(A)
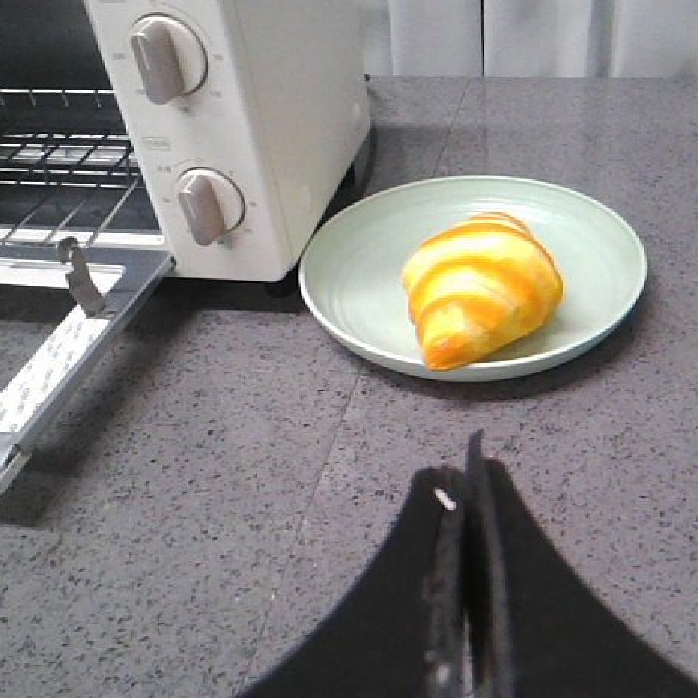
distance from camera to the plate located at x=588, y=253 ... 0.448 m
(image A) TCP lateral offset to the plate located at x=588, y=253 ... 0.080 m right
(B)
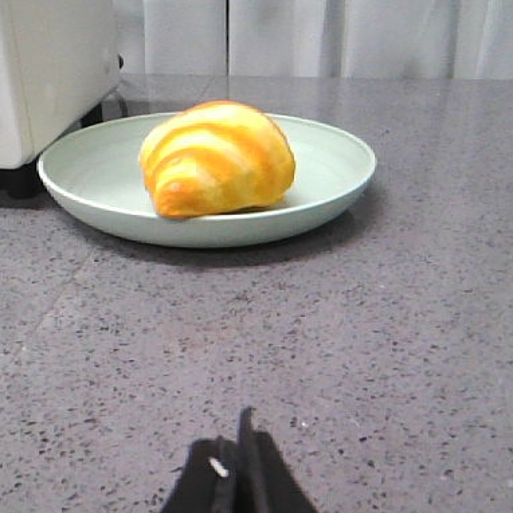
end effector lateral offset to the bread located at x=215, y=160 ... 0.007 m left
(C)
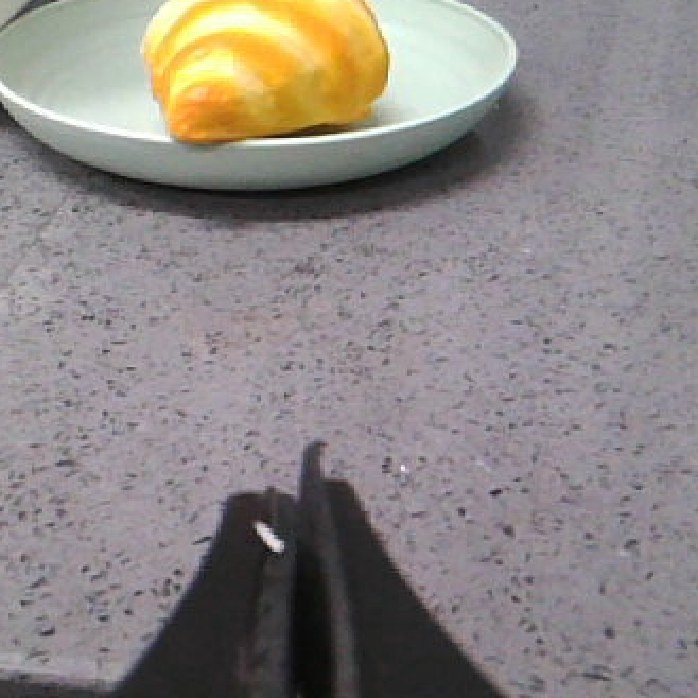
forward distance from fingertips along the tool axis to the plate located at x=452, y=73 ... 0.313 m
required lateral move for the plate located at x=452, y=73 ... right
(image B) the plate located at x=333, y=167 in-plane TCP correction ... 0.065 m right, then 0.007 m up
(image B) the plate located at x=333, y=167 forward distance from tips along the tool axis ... 0.322 m
